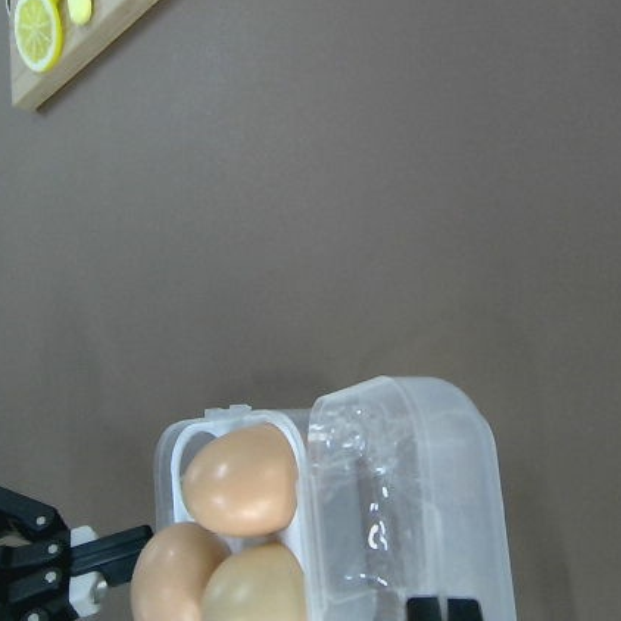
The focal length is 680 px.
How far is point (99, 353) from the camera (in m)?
0.451
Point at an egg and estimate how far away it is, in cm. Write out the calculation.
Pixel: (240, 480)
Edges: (228, 435), (253, 536)
Apparent span = √((253 − 228)² + (536 − 435)²) = 104 px
True span ≈ 4.2 cm
Distance = focal length × true span ÷ apparent span = 680 × 4.2 ÷ 104 = 27.5 cm
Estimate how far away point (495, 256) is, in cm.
26.1
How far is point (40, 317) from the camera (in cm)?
51.3
